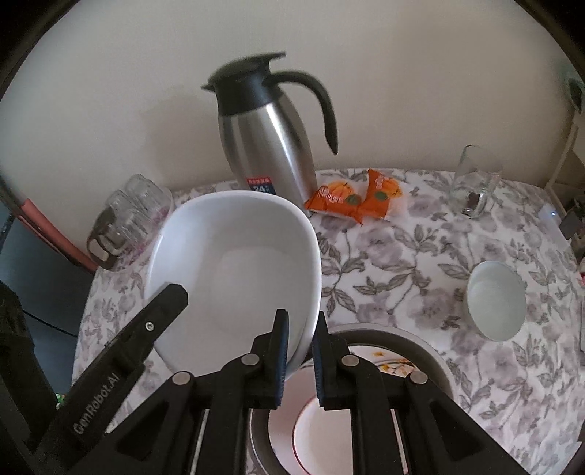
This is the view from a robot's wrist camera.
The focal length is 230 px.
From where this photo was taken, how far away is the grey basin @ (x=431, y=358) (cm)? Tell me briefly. The grey basin @ (x=431, y=358) is at a depth of 18.8 cm.
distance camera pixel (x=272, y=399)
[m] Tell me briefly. From where the picture was taken, pixel (x=272, y=399) is about 0.064 m away.
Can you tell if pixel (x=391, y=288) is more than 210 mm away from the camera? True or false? True
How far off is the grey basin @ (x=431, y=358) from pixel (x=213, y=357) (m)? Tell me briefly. A straight line from pixel (x=213, y=357) to the grey basin @ (x=431, y=358) would be 0.209 m long.
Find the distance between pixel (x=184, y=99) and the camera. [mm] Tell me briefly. Looking through the camera, pixel (x=184, y=99) is about 326 mm away.
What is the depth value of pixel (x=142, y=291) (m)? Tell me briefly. The distance between the lens and pixel (x=142, y=291) is 0.389 m.
